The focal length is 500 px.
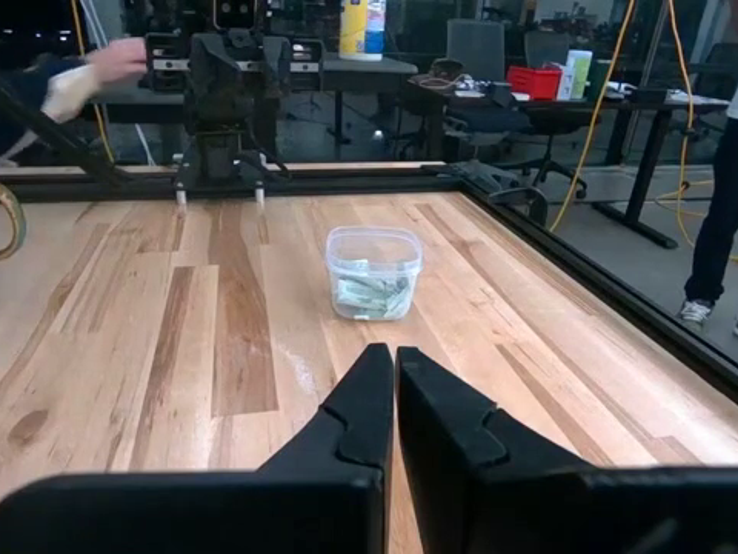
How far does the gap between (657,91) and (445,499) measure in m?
3.221

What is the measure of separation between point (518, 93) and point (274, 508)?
8.932 ft

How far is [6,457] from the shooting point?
0.275m

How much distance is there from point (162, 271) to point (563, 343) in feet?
1.245

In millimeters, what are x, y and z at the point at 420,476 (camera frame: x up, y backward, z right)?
(-33, -82, 8)

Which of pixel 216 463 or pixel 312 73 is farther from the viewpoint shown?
pixel 312 73

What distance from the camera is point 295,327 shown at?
417mm

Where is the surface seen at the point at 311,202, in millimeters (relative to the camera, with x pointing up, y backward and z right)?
(105, -703, -82)

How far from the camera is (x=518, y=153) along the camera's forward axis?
10.507 feet

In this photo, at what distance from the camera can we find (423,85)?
8.058 feet

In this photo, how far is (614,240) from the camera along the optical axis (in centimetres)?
296.2

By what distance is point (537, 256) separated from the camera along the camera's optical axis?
22.59 inches

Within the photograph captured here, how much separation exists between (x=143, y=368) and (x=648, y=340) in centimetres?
40.6

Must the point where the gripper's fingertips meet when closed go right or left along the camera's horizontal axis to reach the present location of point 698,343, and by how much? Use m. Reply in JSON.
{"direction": "right", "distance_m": 0.260}

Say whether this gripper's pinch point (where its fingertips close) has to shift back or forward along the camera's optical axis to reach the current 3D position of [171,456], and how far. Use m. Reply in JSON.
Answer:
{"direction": "forward", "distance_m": 0.175}

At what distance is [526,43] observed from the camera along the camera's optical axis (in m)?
2.618

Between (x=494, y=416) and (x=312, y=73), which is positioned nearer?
(x=494, y=416)

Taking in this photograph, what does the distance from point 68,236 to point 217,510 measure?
618 millimetres

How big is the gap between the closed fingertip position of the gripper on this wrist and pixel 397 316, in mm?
323

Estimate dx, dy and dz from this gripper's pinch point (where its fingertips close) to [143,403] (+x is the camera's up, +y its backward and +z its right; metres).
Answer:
(-0.065, -0.213, -0.155)

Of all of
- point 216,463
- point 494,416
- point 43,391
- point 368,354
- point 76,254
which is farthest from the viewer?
point 76,254

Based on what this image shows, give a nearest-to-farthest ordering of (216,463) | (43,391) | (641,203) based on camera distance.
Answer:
(216,463) → (43,391) → (641,203)

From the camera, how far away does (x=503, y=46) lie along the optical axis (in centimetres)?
276.2

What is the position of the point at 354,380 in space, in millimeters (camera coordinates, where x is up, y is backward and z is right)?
(-18, -85, -3)

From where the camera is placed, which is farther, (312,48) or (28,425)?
(312,48)

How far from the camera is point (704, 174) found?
3.830 metres

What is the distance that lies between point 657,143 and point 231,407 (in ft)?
10.761
